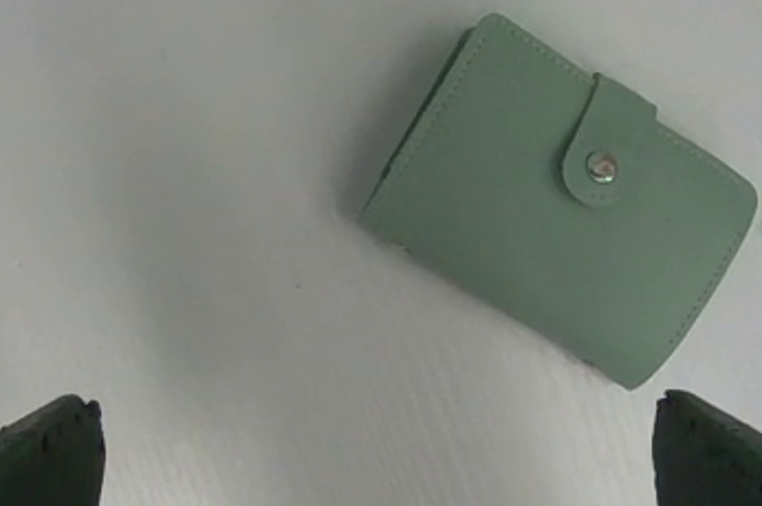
depth of the grey-green card holder near [560, 201]:
11.2 inches.
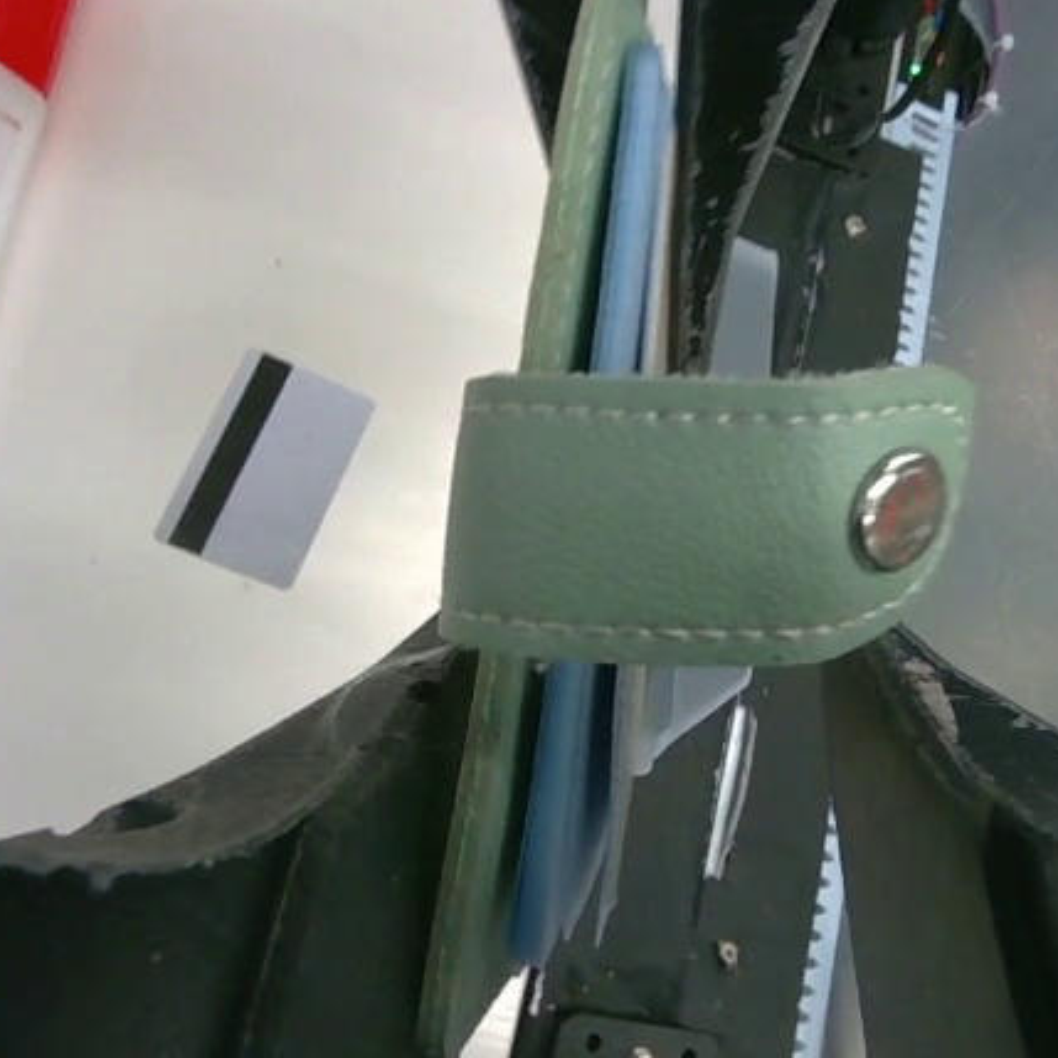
depth of the pale grey-white card near [265, 467]:
16.5 inches.
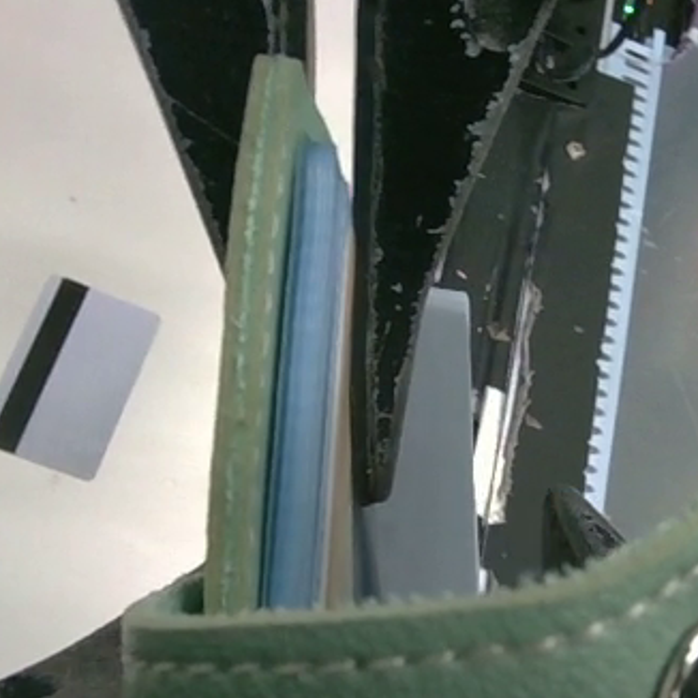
depth of the pale card near [69, 380]:
16.7 inches.
